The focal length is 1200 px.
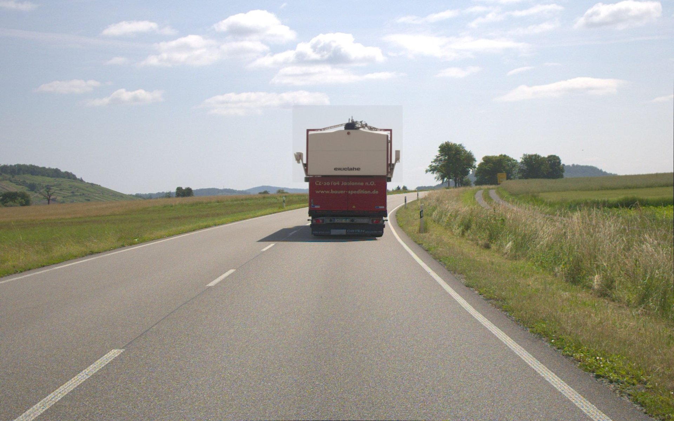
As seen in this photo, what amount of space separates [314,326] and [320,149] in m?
25.0

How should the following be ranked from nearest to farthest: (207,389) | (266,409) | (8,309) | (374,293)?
(266,409), (207,389), (8,309), (374,293)

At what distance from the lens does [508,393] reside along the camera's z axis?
913 cm

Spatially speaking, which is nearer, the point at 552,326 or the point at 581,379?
the point at 581,379

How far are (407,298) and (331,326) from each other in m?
4.05

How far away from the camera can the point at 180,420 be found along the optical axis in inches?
314

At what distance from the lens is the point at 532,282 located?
64.5ft

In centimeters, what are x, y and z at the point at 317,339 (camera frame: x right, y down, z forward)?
(-18, 136, 1232)

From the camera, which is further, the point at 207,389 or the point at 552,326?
the point at 552,326

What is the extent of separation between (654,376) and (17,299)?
10.5 meters

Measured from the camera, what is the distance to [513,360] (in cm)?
1090

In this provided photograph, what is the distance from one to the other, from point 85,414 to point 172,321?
19.0ft

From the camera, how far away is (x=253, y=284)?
19.7 metres

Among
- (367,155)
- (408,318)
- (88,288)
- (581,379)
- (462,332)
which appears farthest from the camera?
(367,155)

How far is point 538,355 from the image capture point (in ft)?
37.0

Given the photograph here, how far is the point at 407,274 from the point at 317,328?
8936 mm

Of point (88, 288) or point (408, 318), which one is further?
point (88, 288)

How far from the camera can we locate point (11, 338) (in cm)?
1249

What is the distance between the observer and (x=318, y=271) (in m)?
23.0

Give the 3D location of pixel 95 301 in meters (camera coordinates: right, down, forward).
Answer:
(-3.32, 1.32, 16.69)

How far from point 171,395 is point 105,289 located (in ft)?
33.5

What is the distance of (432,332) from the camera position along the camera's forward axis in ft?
43.3

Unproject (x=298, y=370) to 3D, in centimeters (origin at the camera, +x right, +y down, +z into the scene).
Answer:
(-31, 139, 1025)
